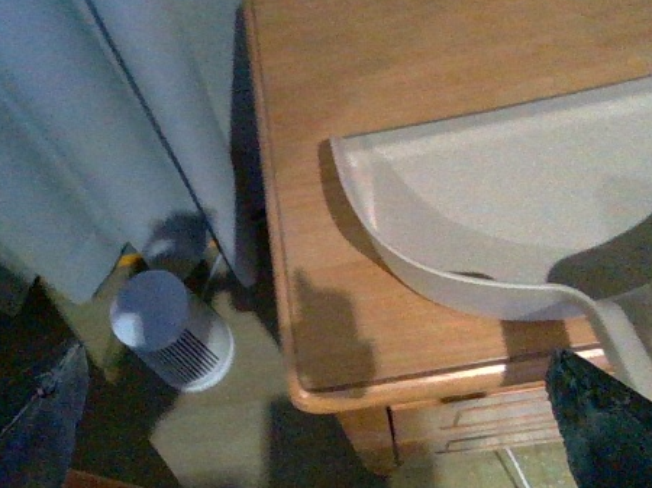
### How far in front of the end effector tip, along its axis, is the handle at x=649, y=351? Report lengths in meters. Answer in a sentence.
The approach-axis offset between the TCP and the handle at x=649, y=351 is 0.113m.

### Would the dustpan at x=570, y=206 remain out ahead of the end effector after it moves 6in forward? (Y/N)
Y.

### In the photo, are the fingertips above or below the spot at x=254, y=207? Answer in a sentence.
In the photo, the fingertips are below the spot at x=254, y=207.

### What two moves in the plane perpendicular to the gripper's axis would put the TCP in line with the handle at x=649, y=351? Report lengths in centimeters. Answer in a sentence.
In the tool frame, pointing the fingers straight at the handle at x=649, y=351 calls for a shift of 15.7cm right and 9.4cm down.

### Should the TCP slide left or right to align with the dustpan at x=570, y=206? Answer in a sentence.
Compared with the jaws, the dustpan at x=570, y=206 is off to the right.

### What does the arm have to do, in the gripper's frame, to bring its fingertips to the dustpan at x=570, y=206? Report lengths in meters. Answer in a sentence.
The TCP reaches the dustpan at x=570, y=206 after a tool-frame translation of 0.180m right, 0.087m down and 0.240m forward.

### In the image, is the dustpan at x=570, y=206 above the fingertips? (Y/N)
Y.

